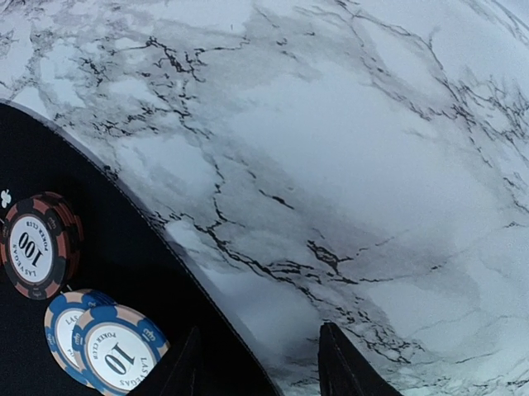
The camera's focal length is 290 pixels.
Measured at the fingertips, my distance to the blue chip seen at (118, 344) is 5 cm.
